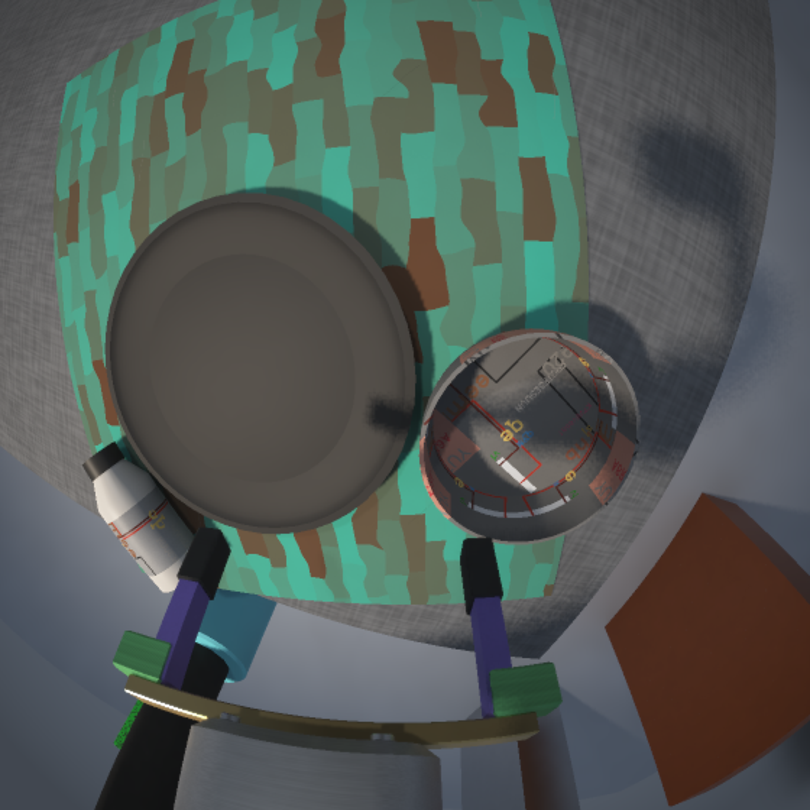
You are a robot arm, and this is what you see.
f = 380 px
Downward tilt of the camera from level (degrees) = 71
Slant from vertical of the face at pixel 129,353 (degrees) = 69
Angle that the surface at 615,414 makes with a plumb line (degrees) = 8
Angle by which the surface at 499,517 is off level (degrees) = 83
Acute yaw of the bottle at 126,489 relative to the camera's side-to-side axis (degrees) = 62
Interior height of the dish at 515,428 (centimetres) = 4
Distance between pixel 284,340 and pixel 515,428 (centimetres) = 13
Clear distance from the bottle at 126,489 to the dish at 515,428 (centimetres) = 17
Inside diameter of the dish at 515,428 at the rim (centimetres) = 10
